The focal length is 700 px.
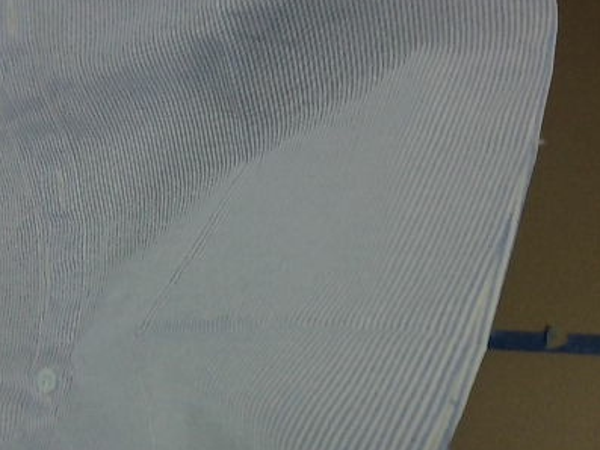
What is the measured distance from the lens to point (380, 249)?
265 millimetres

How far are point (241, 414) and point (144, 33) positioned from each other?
18.7 cm

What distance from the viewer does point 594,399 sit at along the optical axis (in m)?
0.316

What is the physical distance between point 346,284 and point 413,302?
0.112 feet

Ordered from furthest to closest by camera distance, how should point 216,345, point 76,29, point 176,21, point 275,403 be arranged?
point 76,29 → point 176,21 → point 216,345 → point 275,403

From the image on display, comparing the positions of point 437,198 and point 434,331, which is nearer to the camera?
point 434,331

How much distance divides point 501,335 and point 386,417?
13.7cm

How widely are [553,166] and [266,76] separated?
0.133m

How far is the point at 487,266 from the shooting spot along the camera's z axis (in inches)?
9.34

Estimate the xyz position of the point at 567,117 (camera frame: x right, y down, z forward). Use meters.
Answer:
(0.111, -0.045, 0.291)

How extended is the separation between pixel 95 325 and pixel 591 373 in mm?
241

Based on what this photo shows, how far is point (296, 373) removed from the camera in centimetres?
25.3

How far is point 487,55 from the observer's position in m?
0.279

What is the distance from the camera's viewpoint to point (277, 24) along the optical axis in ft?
1.023

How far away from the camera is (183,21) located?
0.328m

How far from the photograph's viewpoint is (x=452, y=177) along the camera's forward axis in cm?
26.4

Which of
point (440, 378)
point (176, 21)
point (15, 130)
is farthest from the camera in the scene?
point (15, 130)

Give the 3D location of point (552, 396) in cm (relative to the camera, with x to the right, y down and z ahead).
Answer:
(11.7, 8.0, 32.3)

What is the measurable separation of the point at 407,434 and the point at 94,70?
24.8 centimetres

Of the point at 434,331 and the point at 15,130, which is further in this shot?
the point at 15,130

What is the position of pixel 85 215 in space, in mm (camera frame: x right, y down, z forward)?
(-115, -5, 374)

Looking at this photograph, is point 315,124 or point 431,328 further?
point 315,124

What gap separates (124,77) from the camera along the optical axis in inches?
13.77
